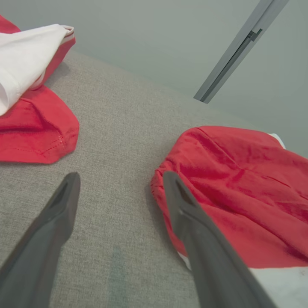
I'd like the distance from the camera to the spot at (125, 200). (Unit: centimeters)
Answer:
The camera is 18.3 centimeters from the spot at (125, 200).
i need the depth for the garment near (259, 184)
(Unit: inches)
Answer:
9.1 inches, roughly.
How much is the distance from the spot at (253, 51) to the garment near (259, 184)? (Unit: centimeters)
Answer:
Estimated: 57.1 centimeters.
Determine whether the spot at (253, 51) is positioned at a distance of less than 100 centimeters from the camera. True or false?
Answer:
true
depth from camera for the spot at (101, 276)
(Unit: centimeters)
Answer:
Estimated at 14.0 centimeters.
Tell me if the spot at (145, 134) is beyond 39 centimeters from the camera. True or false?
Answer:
false
